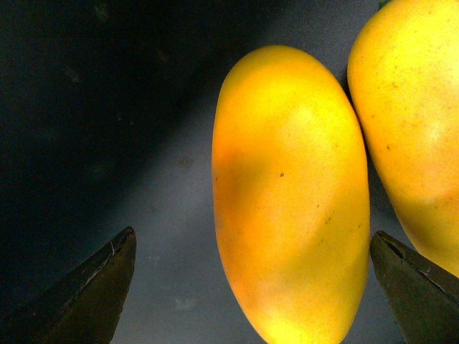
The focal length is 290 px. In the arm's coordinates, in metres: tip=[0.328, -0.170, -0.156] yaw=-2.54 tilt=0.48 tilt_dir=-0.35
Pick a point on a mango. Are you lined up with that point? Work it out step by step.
Mango: at (291, 193)
Where the gripper would land: (252, 239)
Gap right in the picture ≈ 0.013 m
Gap up in the picture ≈ 0.019 m
Picture right, in the arm's axes = (cos(yaw), sin(yaw)) = (cos(-2.54), sin(-2.54)) = (-0.824, -0.566)
Picture up, in the arm's axes = (-sin(yaw), cos(yaw)) = (0.566, -0.824)
Move = gap right × picture right + gap up × picture up = 0.013 × (-0.824, -0.566) + 0.019 × (0.566, -0.824) = (0.000, -0.023) m
Goal = tip + move = (0.328, -0.170) + (0.000, -0.023) = (0.328, -0.193) m
Length of the move = √(0.000² + (-0.023)²) = 0.023 m
Lined up (within 0.02 m)? 0.023 ≥ 0.02, so no
